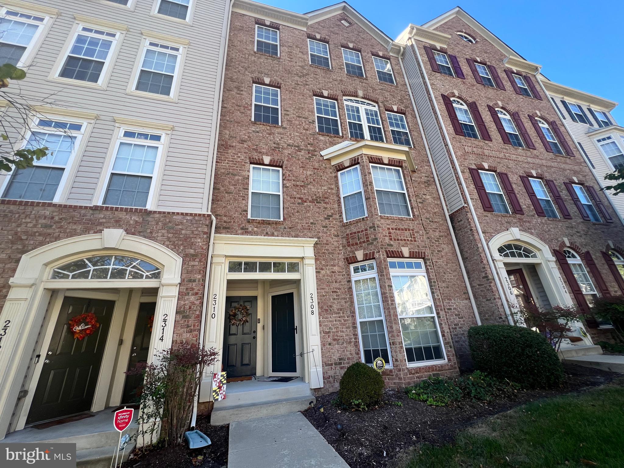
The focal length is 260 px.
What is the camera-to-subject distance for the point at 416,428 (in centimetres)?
425

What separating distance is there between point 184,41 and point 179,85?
1.93 m

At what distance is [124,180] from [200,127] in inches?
92.0

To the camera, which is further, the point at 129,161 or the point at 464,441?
the point at 129,161

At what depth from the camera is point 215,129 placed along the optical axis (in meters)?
7.18

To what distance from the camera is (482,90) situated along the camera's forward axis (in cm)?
1230

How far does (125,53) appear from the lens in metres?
7.50

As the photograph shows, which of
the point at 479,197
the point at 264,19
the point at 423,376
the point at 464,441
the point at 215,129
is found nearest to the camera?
the point at 464,441

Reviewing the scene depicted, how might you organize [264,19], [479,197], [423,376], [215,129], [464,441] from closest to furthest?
1. [464,441]
2. [423,376]
3. [215,129]
4. [479,197]
5. [264,19]

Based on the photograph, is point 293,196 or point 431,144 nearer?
point 293,196

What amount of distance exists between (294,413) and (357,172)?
21.3ft

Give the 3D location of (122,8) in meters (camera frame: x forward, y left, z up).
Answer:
(8.10, 5.83, 6.96)

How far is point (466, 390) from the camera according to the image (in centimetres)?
547

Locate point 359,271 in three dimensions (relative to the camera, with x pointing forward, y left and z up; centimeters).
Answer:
(717, -129, -101)

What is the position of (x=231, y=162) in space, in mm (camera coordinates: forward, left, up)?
(7613, 2344, 2062)

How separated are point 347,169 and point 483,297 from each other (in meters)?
5.62

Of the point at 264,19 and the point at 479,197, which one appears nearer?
the point at 479,197

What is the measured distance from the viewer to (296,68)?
1012 centimetres

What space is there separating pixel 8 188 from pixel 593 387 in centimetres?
1253

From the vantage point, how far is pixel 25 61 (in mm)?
6531

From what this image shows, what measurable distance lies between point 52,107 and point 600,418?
1209cm

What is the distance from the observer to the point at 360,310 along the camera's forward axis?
6828mm

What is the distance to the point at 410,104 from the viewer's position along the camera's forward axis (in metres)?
11.3
